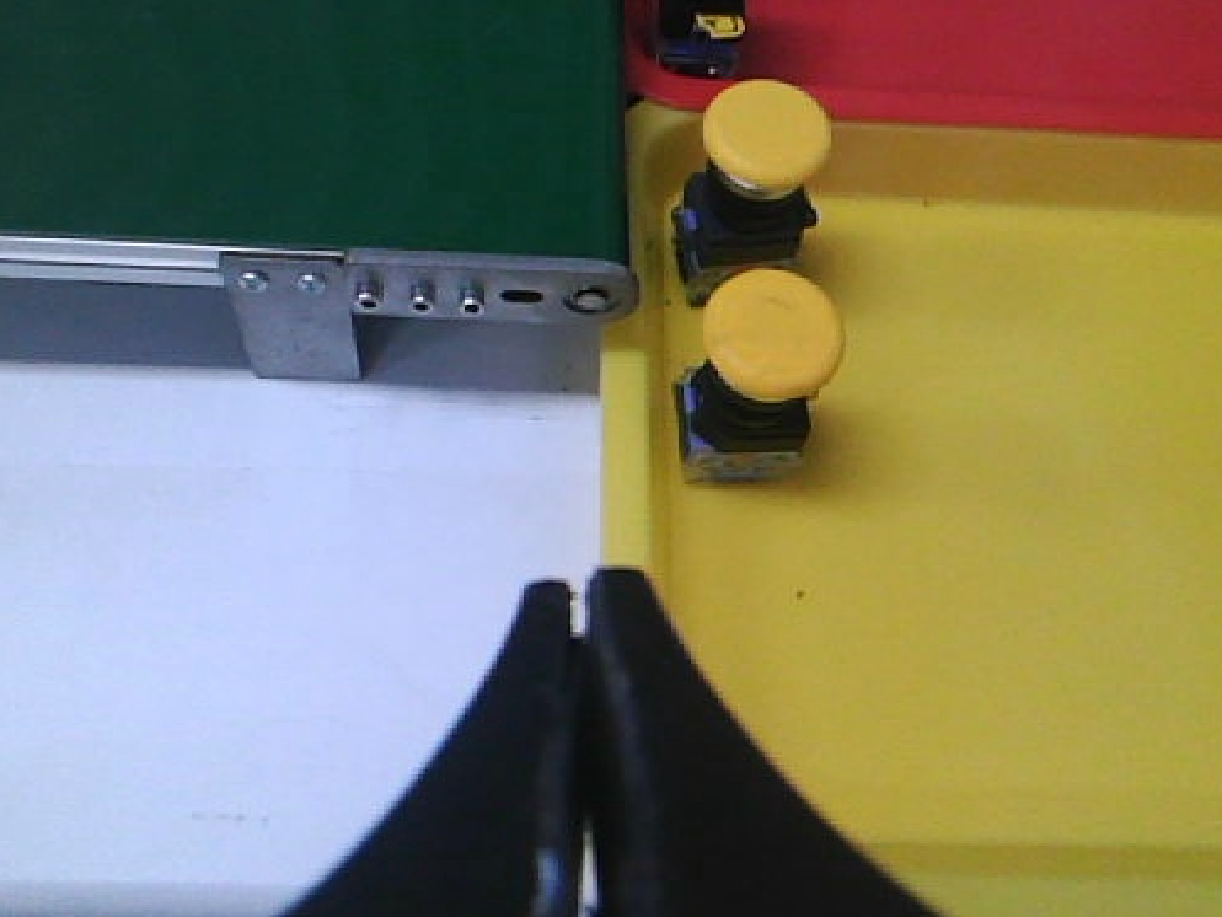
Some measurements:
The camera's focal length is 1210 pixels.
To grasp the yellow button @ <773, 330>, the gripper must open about 3.6 cm.
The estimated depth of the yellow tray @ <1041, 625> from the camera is 35.7 cm.
